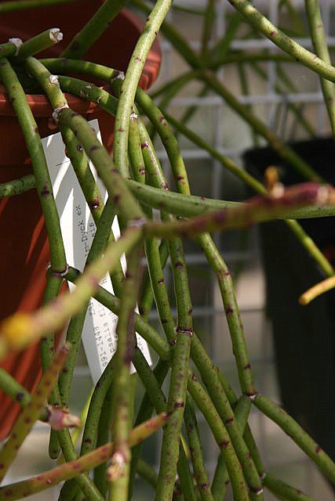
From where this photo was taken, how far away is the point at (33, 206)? The camera sees the point at (33, 206) at a depth of 57.5 centimetres.
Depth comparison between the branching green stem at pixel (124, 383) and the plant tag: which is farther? Of the two, the branching green stem at pixel (124, 383) and the plant tag, the farther is the plant tag.
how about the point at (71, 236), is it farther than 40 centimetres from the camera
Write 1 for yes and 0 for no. 1
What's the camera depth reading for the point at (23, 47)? The depth of the point at (23, 47) is 56.3 centimetres.
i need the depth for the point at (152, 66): As far as I can tell, the point at (152, 66) is 63.8 centimetres from the camera.
